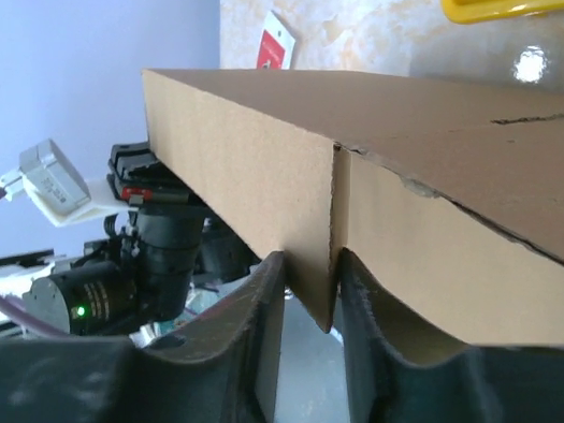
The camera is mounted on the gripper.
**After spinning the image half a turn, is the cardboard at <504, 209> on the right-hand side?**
No

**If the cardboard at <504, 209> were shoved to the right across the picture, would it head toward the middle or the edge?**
The edge

